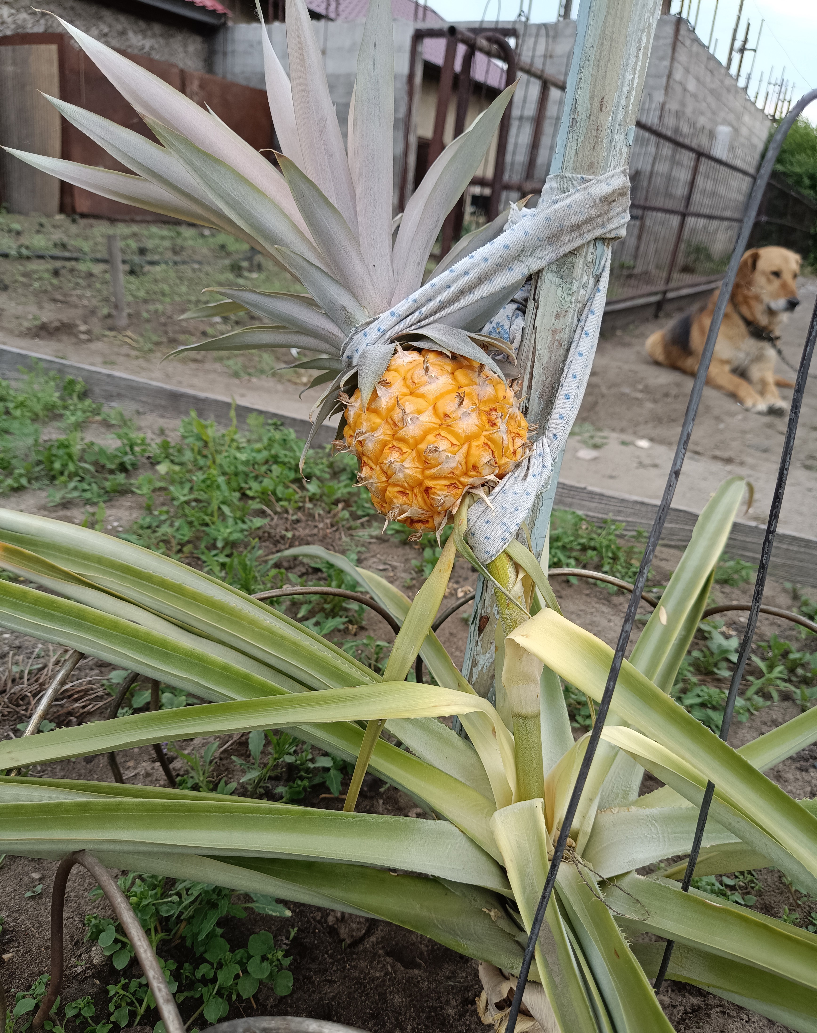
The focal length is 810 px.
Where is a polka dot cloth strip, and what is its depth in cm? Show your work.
Position in the image: (546, 448)
Opposite edges: (481, 560), (608, 247)
Apparent size = √((608 − 481)² + (560 − 247)²) = 338 px
Actual size ≈ 20.3 cm
Distance = focal length × actual size ÷ apparent size = 810 × 20.3 ÷ 338 = 48.6 cm
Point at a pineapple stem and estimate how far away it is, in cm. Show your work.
Position in the image: (519, 683)
Opposite edges: (505, 553), (534, 798)
Apparent size = √((534 − 505)² + (798 − 553)²) = 247 px
Actual size ≈ 14.8 cm
Distance = focal length × actual size ÷ apparent size = 810 × 14.8 ÷ 247 = 48.5 cm
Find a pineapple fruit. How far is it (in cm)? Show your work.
Position in the image: (432, 435)
Opposite edges: (368, 489), (501, 381)
Apparent size = √((501 − 368)² + (489 − 381)²) = 171 px
Actual size ≈ 9.9 cm
Distance = focal length × actual size ÷ apparent size = 810 × 9.9 ÷ 171 = 46.9 cm
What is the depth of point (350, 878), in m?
0.441
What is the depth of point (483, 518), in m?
0.474
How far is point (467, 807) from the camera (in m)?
0.479
